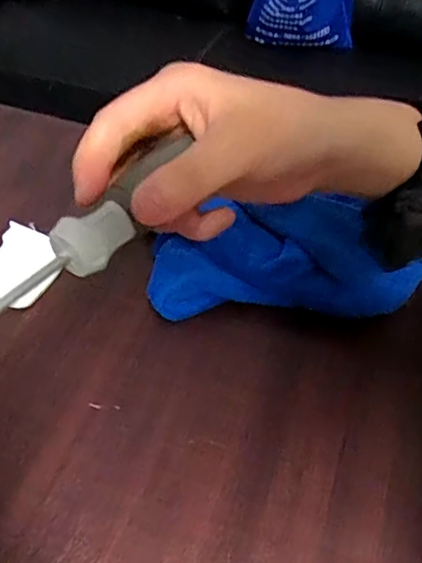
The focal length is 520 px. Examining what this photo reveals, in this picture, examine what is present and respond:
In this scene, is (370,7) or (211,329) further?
(370,7)

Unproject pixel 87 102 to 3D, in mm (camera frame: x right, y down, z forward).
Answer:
(-358, -525, 1584)

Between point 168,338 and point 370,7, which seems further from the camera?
point 370,7

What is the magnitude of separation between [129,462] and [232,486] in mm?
67

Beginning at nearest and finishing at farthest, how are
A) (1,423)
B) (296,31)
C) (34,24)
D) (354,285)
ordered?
(1,423), (354,285), (296,31), (34,24)

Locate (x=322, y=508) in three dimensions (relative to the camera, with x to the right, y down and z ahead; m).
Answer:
(0.069, 0.141, 0.318)

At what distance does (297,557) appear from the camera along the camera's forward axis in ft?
0.969

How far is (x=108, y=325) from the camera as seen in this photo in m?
0.420

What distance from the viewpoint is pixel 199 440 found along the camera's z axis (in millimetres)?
345

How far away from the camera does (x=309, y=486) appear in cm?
32.8

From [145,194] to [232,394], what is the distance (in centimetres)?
20.5

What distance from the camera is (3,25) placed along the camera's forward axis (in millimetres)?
1878

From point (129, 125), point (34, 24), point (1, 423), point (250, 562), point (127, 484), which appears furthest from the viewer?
point (34, 24)

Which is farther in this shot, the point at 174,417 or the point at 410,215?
the point at 174,417

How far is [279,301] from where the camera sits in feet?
1.352

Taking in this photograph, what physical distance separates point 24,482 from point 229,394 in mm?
142

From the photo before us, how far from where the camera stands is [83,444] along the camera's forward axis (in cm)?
34.8

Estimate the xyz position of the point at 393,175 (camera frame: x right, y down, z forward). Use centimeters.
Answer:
(10.2, -5.9, 28.6)

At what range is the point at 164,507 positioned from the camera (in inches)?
12.46

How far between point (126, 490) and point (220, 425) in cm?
7.2

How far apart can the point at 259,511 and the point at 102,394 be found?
0.442 feet

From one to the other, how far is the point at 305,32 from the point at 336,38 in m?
0.110

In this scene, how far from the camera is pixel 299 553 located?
297mm
